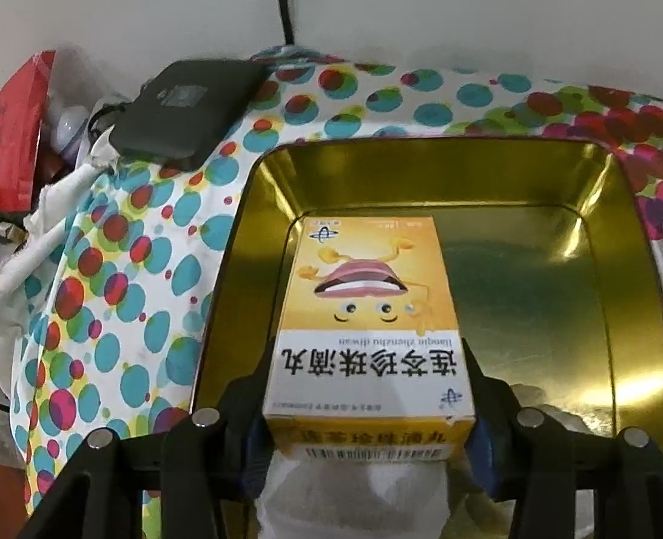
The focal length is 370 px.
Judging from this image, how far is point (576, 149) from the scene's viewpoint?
12.3cm

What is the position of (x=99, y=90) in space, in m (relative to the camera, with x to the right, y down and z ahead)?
(-0.280, -0.202, 0.340)

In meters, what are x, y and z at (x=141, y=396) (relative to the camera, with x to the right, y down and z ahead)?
(-0.105, 0.070, 0.177)

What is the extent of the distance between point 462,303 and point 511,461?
0.319 feet

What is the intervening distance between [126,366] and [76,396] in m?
0.05

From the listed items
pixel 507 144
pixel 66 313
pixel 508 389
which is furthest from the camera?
pixel 66 313

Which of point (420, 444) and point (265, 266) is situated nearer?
point (420, 444)

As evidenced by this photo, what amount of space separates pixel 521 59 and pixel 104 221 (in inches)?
12.59

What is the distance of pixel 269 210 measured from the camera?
0.16m

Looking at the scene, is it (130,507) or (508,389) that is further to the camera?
(508,389)

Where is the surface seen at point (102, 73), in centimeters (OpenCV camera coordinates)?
(-26.4, -21.1, 31.7)

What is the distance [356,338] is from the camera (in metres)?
0.10

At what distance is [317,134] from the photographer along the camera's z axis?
23.1 cm

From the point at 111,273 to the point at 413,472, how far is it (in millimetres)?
214

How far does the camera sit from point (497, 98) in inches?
8.30

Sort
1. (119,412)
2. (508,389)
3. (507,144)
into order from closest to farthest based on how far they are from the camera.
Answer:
(508,389) → (507,144) → (119,412)

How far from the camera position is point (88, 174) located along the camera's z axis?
0.25m

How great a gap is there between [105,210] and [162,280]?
8.8 centimetres

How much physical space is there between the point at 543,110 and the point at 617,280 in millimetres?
135

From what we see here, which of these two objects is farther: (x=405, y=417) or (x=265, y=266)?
(x=265, y=266)

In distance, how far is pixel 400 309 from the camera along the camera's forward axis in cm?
10.6

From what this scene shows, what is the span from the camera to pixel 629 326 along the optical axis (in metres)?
0.11

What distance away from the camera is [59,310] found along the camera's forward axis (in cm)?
20.7
